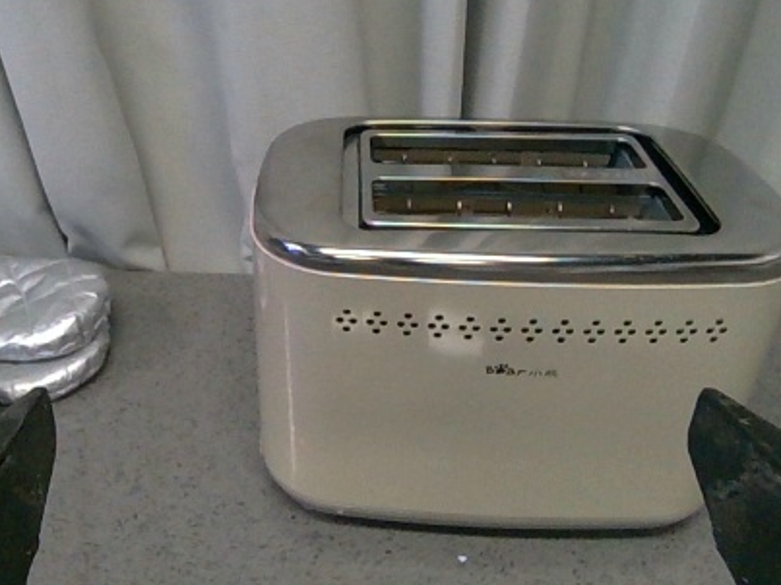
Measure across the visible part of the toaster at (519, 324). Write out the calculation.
Actual span ≈ 22.7 cm
Edge pixels: (256, 319), (773, 330)
Span in the image = √((773 − 256)² + (330 − 319)²) = 517 px
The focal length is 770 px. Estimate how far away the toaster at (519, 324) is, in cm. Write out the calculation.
Distance = focal length × actual span ÷ span in the image = 770 × 22.7 ÷ 517 = 33.8 cm
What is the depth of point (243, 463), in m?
0.452
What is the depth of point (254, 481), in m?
0.442
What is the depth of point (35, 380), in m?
0.487
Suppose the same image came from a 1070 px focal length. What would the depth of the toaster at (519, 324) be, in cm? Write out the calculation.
Distance = focal length × actual span ÷ span in the image = 1070 × 22.7 ÷ 517 = 47.0 cm
